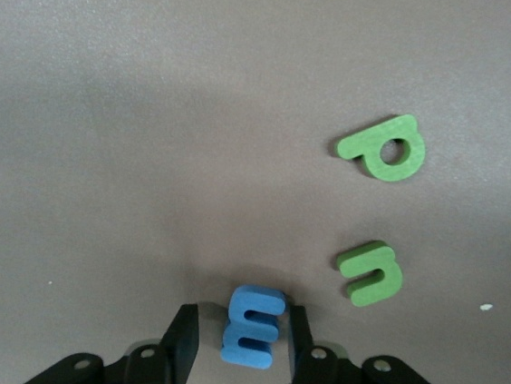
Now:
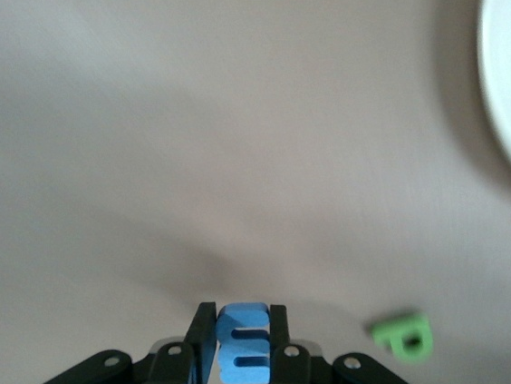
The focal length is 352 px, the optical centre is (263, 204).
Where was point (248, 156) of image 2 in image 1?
out of view
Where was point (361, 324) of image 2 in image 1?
[324, 146]
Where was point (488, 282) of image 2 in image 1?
[502, 63]
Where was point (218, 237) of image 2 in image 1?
[108, 36]
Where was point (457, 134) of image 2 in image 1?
out of view
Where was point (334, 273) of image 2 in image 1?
[277, 72]
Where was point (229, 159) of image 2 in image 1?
out of view
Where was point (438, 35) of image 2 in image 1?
out of view
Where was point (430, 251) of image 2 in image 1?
[412, 21]
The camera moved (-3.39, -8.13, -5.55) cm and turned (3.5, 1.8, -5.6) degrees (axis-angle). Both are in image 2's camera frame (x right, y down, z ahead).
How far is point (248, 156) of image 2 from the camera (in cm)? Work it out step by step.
Match in image 1: out of view, so can't triangulate
Estimated depth ~ 18.7 cm
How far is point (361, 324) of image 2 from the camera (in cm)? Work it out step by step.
Match in image 1: (324, 146)
Lens distortion: small
Without the rotation = (324, 146) rotated by (-3.5, -1.8, 5.6) degrees = (317, 174)
Disparity in y = 174 - 324 = -150 px
Pixels from centre = 174 - 204 = -30 px
Depth = (focal length * move down - pixels from centre * move ahead) / disparity = (352 * (-8.13) - (-30) * (-5.55)) / (-150) = (-2861.76 - 166.5) / (-150) = -3028.26 / (-150) = 20.2 cm
